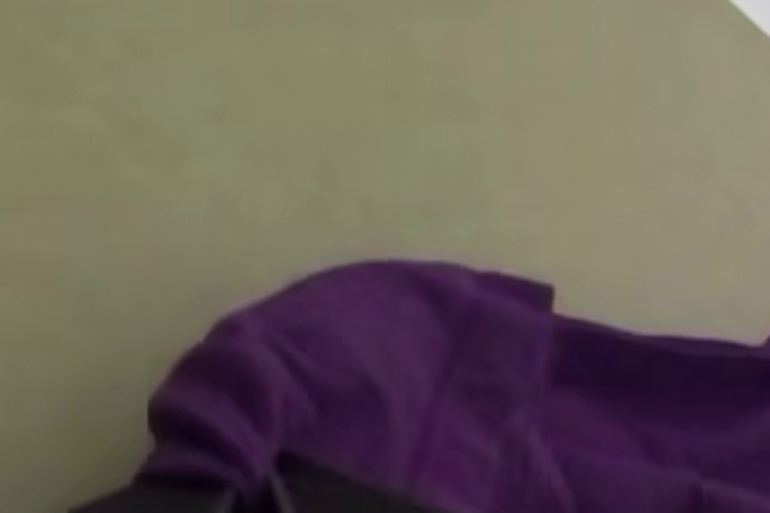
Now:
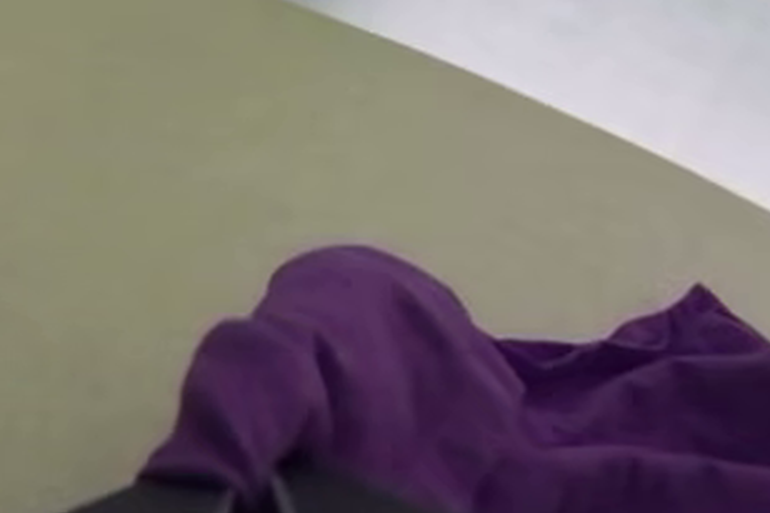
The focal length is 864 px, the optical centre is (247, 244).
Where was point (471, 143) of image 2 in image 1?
[670, 50]
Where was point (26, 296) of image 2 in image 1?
[148, 174]
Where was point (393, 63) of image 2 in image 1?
out of view
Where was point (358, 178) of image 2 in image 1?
[554, 72]
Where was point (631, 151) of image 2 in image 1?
out of view
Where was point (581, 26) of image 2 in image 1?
out of view
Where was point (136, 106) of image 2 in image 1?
out of view
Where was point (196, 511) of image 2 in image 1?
on the gripper
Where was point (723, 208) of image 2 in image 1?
out of view
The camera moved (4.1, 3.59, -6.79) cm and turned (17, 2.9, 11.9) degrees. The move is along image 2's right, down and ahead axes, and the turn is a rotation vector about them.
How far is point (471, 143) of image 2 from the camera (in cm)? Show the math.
Same point in image 1: (670, 50)
Lens distortion: too large to triangulate
Depth by eye: about 42.6 cm
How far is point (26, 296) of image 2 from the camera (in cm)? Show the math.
Same point in image 1: (148, 174)
Lens distortion: small
Corrected for the turn = (148, 174) rotated by (-17, -2.9, -11.9) degrees = (115, 460)
Disparity in y = 460 - 296 = 164 px
Pixels from centre = 460 - 244 = 216 px
Depth = (focal length * move down - pixels from centre * move ahead) / disparity = (864 * 3.59 - 216 * (-6.79)) / 164 = (3101.76 - (-1466.64)) / 164 = 4568.4 / 164 = 27.9 cm
